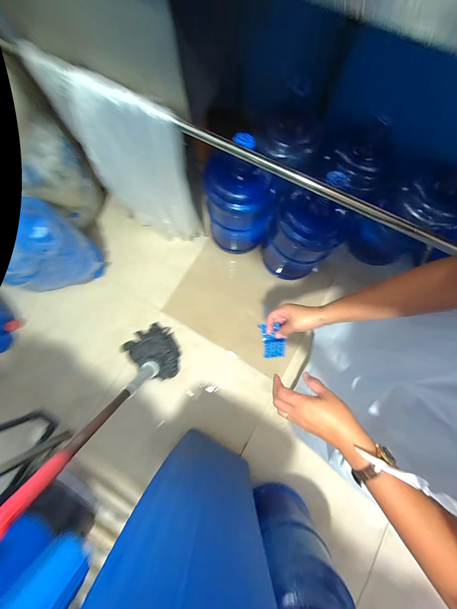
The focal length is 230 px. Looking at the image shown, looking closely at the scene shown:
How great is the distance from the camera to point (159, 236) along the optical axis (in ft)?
3.42

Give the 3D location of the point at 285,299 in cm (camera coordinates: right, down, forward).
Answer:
(26.1, -2.4, 105.0)

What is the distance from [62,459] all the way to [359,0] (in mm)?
764

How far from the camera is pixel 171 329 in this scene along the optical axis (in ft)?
3.27

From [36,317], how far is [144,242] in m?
0.54

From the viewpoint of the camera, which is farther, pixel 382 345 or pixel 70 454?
pixel 382 345

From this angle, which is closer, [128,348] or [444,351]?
[444,351]

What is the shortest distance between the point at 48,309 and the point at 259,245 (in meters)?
0.96

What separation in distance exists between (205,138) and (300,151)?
40.5cm

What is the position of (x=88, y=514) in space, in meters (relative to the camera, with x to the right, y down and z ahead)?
(-0.455, 0.681, 0.741)

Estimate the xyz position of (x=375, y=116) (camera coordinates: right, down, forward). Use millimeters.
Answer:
(413, -528, 640)

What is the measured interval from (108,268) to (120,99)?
2.248ft

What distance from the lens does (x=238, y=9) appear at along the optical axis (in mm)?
335

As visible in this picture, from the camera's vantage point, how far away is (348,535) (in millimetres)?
822

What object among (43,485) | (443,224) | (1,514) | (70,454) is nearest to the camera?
(1,514)

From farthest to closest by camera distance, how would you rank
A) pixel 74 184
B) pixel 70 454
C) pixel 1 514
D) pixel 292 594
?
pixel 74 184 > pixel 292 594 > pixel 70 454 > pixel 1 514

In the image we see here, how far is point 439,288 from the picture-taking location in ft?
1.11

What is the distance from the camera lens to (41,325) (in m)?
0.95

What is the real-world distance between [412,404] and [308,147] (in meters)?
0.84

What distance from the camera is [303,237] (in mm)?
708

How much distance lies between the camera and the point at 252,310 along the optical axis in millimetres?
1043

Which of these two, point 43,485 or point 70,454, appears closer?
point 43,485

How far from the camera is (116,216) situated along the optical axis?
1046mm
